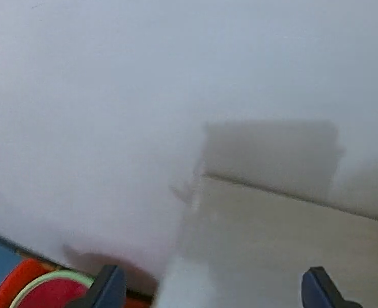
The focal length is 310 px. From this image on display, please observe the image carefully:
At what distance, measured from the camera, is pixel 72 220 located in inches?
21.82

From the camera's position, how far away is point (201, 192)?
12.02 inches

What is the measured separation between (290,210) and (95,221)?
35.3 cm

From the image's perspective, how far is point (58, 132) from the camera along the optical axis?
345 mm

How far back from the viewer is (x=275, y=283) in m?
0.247

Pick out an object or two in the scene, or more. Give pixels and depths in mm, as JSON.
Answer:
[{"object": "pale table", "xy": [260, 248], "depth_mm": 269}, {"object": "white wall", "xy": [225, 18], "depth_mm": 204}]

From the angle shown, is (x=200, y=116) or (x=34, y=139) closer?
(x=200, y=116)

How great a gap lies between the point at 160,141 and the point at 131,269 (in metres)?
0.487

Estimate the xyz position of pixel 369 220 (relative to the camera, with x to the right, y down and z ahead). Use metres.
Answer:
(0.192, 0.067, 0.287)

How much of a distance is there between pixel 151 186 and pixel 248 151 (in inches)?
5.43

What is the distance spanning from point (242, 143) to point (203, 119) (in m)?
0.041

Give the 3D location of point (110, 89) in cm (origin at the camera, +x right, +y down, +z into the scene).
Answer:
(-7.1, -5.9, 27.5)

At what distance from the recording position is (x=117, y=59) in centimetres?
25.1

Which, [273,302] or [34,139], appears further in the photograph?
[34,139]

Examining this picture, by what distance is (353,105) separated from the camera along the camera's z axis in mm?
220

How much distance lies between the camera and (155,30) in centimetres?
22.3

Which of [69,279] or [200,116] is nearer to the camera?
[200,116]

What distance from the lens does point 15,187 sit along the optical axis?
1.735 feet
